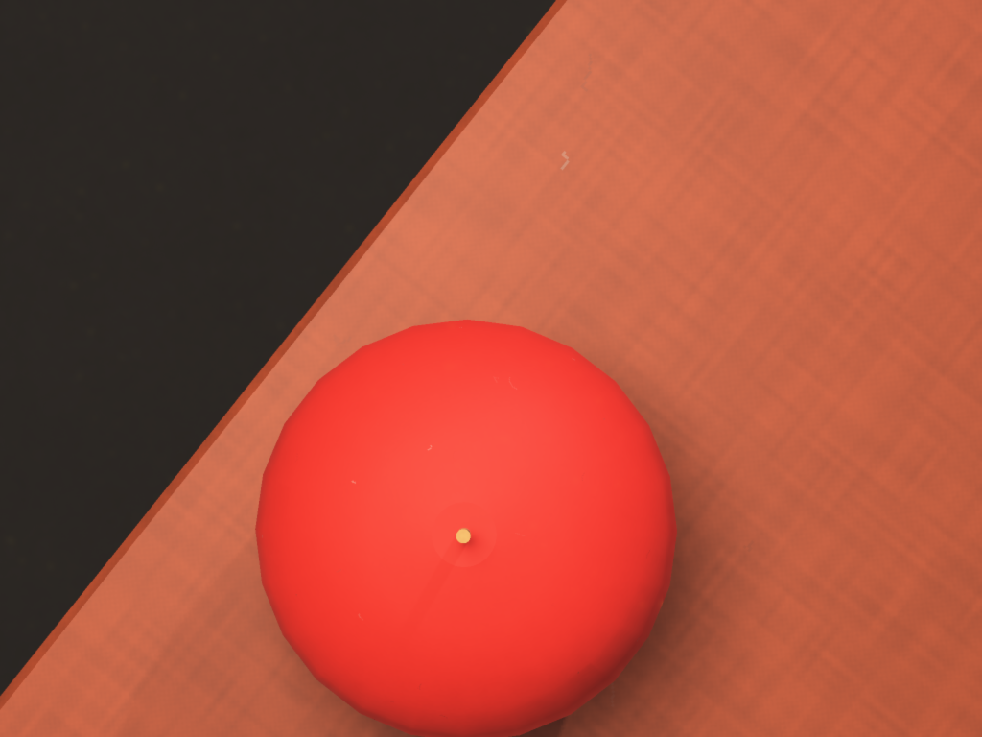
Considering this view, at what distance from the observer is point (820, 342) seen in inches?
20.62

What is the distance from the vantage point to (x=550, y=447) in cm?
45.3

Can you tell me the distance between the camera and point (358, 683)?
463mm

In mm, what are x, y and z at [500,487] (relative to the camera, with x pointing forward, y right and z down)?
(449, 2, 21)

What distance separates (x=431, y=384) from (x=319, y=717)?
0.320 feet

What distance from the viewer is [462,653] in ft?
1.48

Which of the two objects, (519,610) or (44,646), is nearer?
(519,610)

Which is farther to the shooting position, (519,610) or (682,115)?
(682,115)

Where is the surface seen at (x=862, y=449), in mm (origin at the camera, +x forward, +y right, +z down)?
(523, 78, 17)

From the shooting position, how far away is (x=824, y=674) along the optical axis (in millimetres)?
521

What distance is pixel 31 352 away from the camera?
4.417 feet

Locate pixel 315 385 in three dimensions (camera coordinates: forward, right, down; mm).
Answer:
(480, -34, 3)

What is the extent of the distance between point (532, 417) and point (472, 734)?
0.206 ft

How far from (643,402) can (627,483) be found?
0.07 meters

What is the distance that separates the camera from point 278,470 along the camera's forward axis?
0.47 m

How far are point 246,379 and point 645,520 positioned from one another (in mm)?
898

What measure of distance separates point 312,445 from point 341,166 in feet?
2.95

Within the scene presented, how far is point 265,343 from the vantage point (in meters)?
1.35

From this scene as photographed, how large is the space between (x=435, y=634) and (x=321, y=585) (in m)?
0.02

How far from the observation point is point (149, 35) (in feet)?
4.44

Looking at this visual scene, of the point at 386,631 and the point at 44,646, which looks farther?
the point at 44,646
